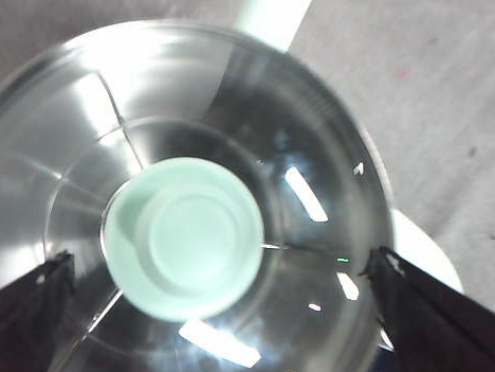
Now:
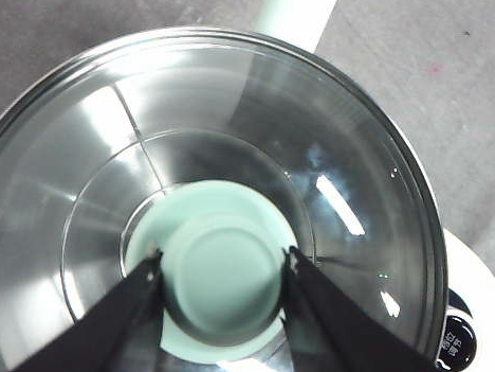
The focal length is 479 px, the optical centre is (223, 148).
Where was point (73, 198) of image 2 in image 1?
[58, 176]
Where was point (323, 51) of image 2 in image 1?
[298, 51]
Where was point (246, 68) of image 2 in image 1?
[223, 55]
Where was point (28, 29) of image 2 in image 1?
[18, 21]
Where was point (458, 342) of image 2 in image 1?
hidden
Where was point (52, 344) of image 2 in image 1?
on the gripper
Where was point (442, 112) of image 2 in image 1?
[408, 114]
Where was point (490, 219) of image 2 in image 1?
[450, 215]
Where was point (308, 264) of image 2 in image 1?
on the gripper
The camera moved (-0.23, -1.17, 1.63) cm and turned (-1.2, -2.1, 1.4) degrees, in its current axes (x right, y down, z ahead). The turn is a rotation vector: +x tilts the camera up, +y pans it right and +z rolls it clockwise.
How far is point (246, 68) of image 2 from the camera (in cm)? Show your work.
Same point in image 1: (223, 55)
Lens distortion: small
Without the rotation = (223, 55) rotated by (1.2, 2.1, -1.4) degrees = (238, 44)
Shift in y = 44 - 68 = -24 px
Pixels from centre = 44 - 148 = -104 px
Depth = (focal length × move down - pixels from centre × move ahead) / shift = (479 × (-1.17) - (-104) × 1.63) / (-24) = (-560.43 - (-169.52)) / (-24) = -390.91 / (-24) = 16.3 cm
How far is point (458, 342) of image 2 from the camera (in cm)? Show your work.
Same point in image 1: hidden, so can't triangulate
Depth by eye ≈ 23.2 cm
